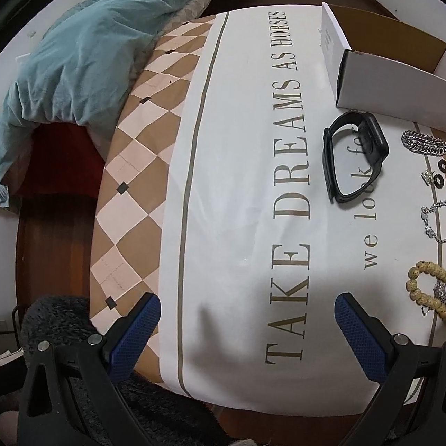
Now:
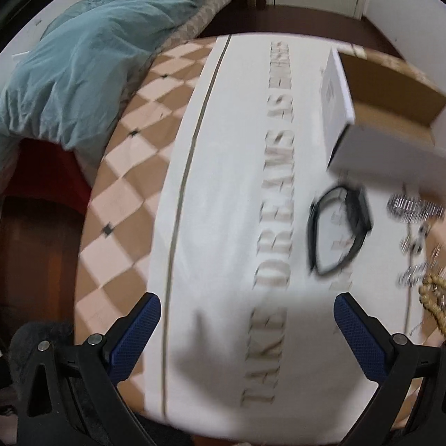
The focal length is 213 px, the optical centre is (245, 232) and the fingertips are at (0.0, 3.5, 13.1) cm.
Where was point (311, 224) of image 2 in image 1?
[326, 148]
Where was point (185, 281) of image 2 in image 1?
[200, 223]
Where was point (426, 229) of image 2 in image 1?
[445, 166]
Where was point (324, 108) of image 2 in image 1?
[325, 58]
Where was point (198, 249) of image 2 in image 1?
[213, 190]
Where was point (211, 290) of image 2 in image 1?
[228, 230]
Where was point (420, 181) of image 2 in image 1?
[430, 120]
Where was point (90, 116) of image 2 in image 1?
[101, 91]
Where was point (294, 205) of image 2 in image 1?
[307, 141]
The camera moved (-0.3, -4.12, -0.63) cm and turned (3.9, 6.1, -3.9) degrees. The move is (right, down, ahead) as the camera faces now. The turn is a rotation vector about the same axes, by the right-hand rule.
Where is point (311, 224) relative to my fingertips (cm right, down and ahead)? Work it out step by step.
In image 1: (326, 148)
Lens distortion: too large to triangulate
Depth ≈ 16.9 cm
Right of the camera ≈ 5.4 cm
Down from the camera ≈ -0.7 cm
Offset = (right, down, depth) - fingertips = (5.4, -0.7, 16.9) - (0.0, 3.5, 13.1) = (5.4, -4.2, 3.8) cm
Between the fingers? no
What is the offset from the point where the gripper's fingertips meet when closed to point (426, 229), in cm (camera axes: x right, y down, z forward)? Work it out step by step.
In image 1: (445, 166)
Lens distortion: too large to triangulate
Depth ≈ 16.6 cm
Right of the camera ≈ 19.4 cm
Down from the camera ≈ -0.3 cm
Offset = (right, down, depth) - fingertips = (19.4, -0.3, 16.6) - (0.0, 3.5, 13.1) = (19.4, -3.8, 3.5) cm
Between the fingers? no
